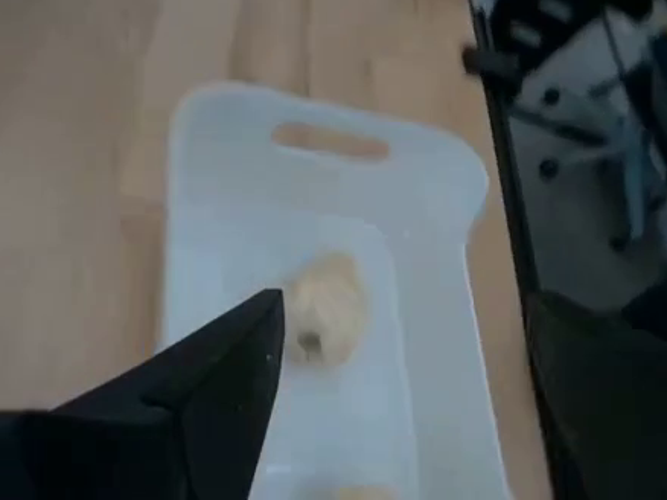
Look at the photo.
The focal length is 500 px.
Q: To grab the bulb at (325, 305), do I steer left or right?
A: Pretty sure it's left.
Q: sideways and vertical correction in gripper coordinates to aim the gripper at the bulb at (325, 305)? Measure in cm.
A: It's 3 centimeters left and 5 centimeters down.
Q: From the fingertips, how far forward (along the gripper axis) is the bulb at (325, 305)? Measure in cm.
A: Around 9 centimeters forward.
